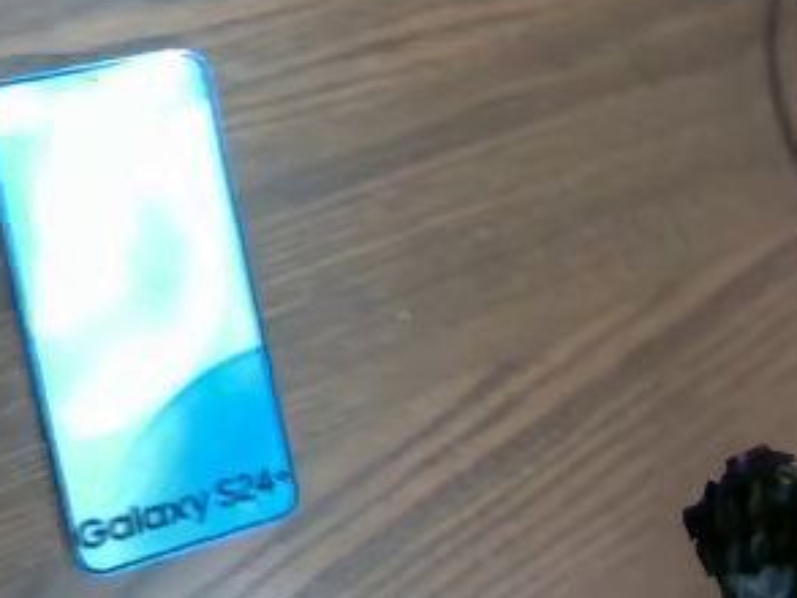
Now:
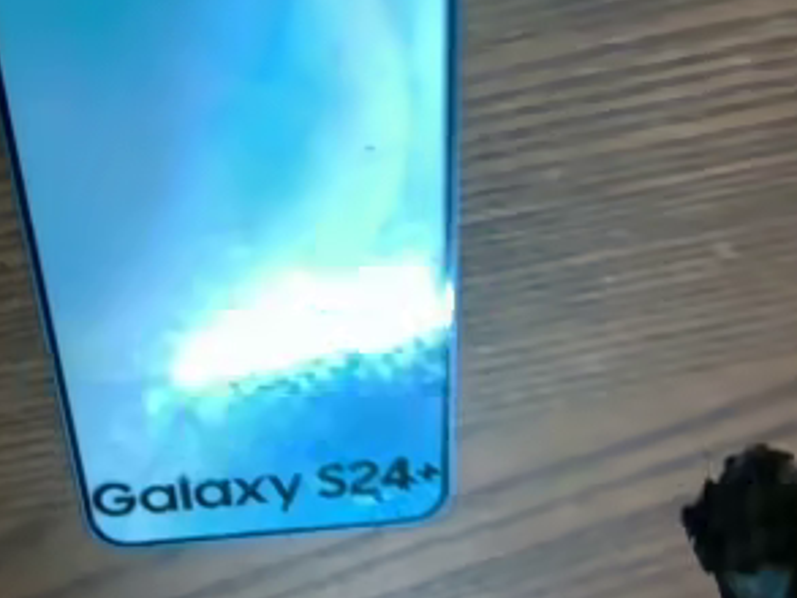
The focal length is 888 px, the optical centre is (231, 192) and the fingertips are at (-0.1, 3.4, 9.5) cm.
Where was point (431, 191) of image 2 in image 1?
[243, 295]
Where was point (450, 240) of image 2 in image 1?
[256, 319]
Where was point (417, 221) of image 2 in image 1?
[239, 312]
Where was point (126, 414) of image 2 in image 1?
[93, 465]
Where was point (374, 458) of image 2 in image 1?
[247, 471]
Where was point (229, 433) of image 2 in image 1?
[157, 468]
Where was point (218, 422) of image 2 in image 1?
[149, 460]
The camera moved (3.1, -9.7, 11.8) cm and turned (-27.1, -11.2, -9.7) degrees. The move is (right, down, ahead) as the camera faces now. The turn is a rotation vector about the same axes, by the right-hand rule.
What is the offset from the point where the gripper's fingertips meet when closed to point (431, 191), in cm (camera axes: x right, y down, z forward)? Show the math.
Same point in image 1: (243, 295)
Lens distortion: small
With the camera's turn undone = (243, 295) rotated by (27.1, 11.2, 9.7) degrees = (447, -125)
Shift in y = -125 - 191 = -316 px
Pixels from centre = -125 - 192 = -317 px
Depth = (focal length · move down - pixels from centre · move ahead) / shift = (888 · (-9.7) - (-317) · 11.8) / (-316) = (-8613.6 - (-3740.6)) / (-316) = -4873 / (-316) = 15.4 cm
Right of the camera = (x - centre x) · depth / focal length = (431 - 231) · 15.4 / 888 = 3.5 cm
Down from the camera = (y - centre y) · depth / focal length = (191 - 192) · 15.4 / 888 = 0.0 cm
From the fingertips = (right, down, depth) - fingertips = (3.5, 0.0, 15.4) - (-0.1, 3.4, 9.5) = (3.6, -3.4, 5.9) cm
Is that point where the fingertips would close? no
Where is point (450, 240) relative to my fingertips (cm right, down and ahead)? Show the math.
Same point in image 1: (256, 319)
Lens distortion: small
With the camera's turn undone = (256, 319) rotated by (27.1, 11.2, 9.7) degrees = (455, -96)
Shift in y = -96 - 240 = -336 px
Pixels from centre = -96 - 192 = -288 px
Depth = (focal length · move down - pixels from centre · move ahead) / shift = (888 · (-9.7) - (-288) · 11.8) / (-336) = (-8613.6 - (-3398.4)) / (-336) = -5215.2 / (-336) = 15.5 cm
Right of the camera = (x - centre x) · depth / focal length = (450 - 231) · 15.5 / 888 = 3.8 cm
Down from the camera = (y - centre y) · depth / focal length = (240 - 192) · 15.5 / 888 = 0.8 cm
From the fingertips = (right, down, depth) - fingertips = (3.8, 0.8, 15.5) - (-0.1, 3.4, 9.5) = (3.9, -2.6, 6.0) cm
Is that point where the fingertips would close? no
